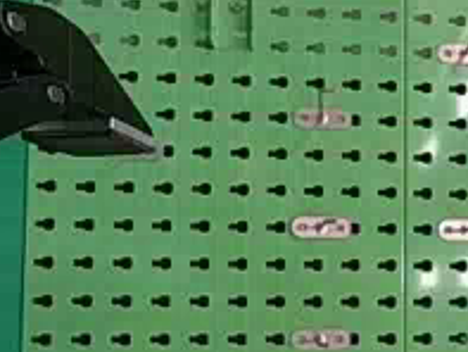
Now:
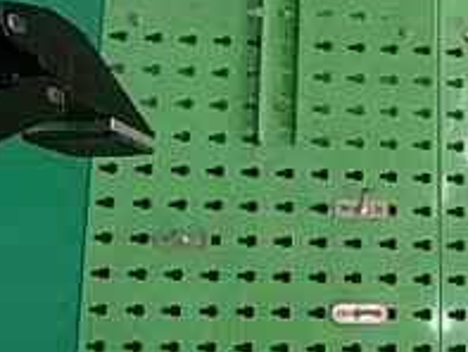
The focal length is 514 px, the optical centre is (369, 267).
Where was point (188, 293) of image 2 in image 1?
[141, 207]
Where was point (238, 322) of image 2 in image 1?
[194, 236]
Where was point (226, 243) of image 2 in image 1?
[180, 155]
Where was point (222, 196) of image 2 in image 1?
[174, 104]
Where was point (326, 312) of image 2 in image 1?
[286, 226]
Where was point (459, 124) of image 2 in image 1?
[427, 29]
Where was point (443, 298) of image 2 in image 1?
[408, 212]
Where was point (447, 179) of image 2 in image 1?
[414, 87]
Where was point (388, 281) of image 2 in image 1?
[351, 194]
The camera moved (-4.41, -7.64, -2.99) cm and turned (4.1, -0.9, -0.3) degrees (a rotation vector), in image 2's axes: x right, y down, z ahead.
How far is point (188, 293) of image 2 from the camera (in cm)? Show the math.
Match in image 1: (141, 207)
Lens distortion: small
Without the rotation = (141, 207) rotated by (-4.1, 0.9, 0.3) degrees = (152, 243)
Parallax in y = 243 - 293 = -50 px
Pixels from centre = 243 - 267 = -24 px
Depth = (focal length · move down - pixels from centre · move ahead) / parallax = (514 · (-7.64) - (-24) · (-2.99)) / (-50) = (-3926.96 - 71.76) / (-50) = -3998.72 / (-50) = 80.0 cm
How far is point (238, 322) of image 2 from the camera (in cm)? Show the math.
Match in image 1: (194, 236)
Lens distortion: small
Without the rotation = (194, 236) rotated by (-4.1, 0.9, 0.3) degrees = (203, 272)
Parallax in y = 272 - 322 = -50 px
Pixels from centre = 272 - 267 = 5 px
Depth = (focal length · move down - pixels from centre · move ahead) / parallax = (514 · (-7.64) - 5 · (-2.99)) / (-50) = (-3926.96 - (-14.95)) / (-50) = -3912.01 / (-50) = 78.2 cm
